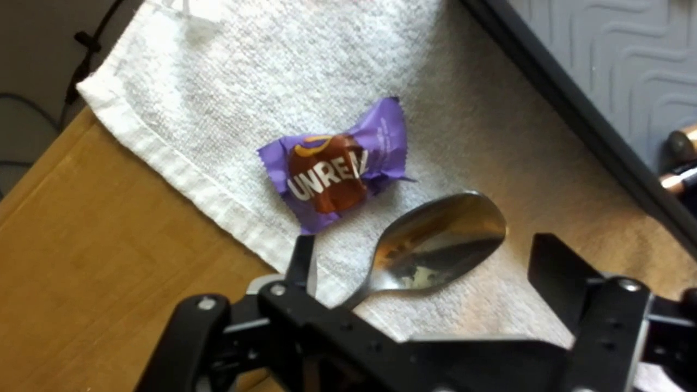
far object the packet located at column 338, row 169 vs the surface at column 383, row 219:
The surface at column 383, row 219
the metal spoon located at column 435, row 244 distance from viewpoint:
171 millimeters
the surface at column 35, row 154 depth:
987 millimeters
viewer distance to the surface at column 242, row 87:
180 millimeters
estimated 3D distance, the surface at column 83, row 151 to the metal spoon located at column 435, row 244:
172 millimeters
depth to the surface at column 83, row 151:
192 millimeters
